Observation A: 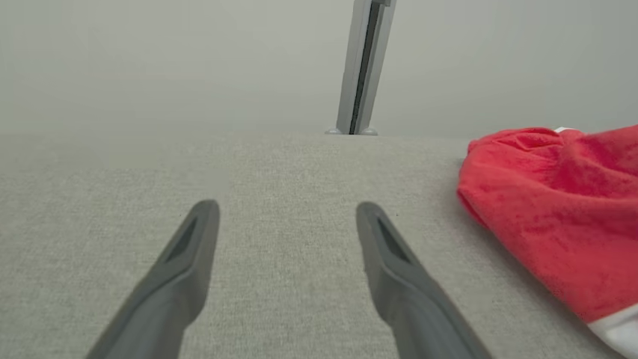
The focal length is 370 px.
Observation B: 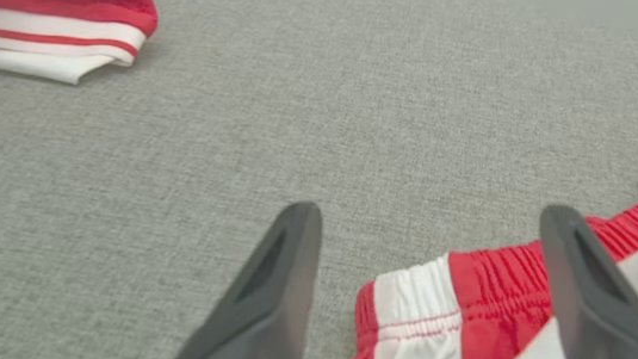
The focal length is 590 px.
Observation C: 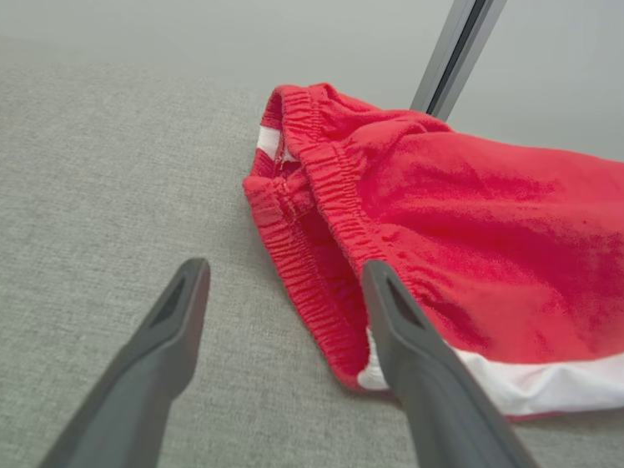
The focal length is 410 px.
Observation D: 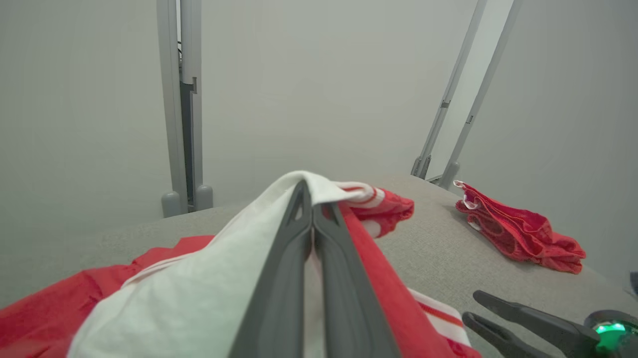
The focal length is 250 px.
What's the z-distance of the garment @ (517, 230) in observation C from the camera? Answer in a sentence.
That's 16.5 centimetres.
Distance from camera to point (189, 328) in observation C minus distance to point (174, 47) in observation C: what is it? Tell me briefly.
Looks like -55.2 centimetres.
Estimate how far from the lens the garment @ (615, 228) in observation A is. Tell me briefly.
About 20.5 centimetres.
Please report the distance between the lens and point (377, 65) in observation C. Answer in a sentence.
I'd say 64.0 centimetres.
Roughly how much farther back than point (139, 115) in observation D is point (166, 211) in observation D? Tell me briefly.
Close to 10.9 centimetres.
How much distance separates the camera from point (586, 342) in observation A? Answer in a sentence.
It's 20.2 centimetres away.
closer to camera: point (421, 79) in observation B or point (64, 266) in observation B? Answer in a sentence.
That would be point (64, 266) in observation B.
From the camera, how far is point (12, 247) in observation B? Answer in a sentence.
The depth is 20.2 centimetres.
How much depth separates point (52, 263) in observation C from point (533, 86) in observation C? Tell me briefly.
Close to 49.3 centimetres.
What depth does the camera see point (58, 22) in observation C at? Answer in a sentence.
The camera is 61.6 centimetres from point (58, 22) in observation C.
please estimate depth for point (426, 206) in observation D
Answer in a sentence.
The camera is 44.4 centimetres from point (426, 206) in observation D.
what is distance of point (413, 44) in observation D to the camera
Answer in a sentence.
I'd say 79.6 centimetres.
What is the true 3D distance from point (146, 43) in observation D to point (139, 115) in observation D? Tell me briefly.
Roughly 13.2 centimetres.
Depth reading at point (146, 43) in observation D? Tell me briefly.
Close to 42.4 centimetres.
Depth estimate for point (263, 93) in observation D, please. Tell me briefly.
Close to 59.6 centimetres.
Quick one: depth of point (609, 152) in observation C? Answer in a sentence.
Its depth is about 71.2 centimetres.
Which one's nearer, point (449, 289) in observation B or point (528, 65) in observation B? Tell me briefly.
Point (449, 289) in observation B, it seems.
